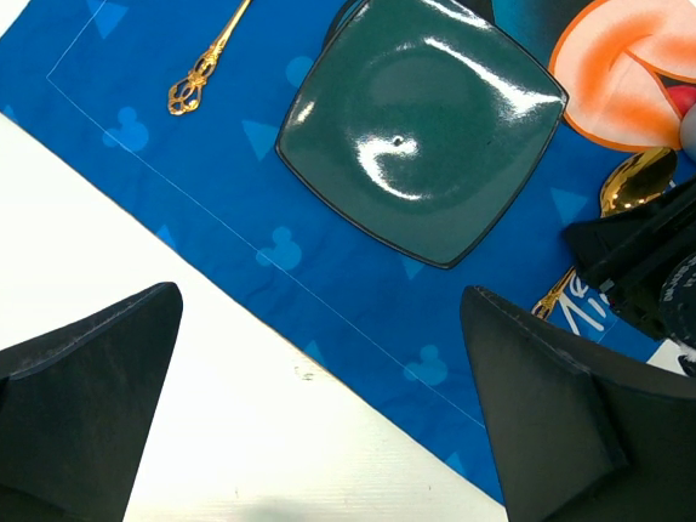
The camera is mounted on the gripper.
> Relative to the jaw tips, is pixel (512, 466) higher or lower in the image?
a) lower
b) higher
a) lower
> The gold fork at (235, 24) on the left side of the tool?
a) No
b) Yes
b) Yes
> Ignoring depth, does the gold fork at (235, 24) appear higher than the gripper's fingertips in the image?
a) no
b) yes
b) yes
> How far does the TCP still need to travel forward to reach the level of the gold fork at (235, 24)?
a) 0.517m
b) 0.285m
b) 0.285m
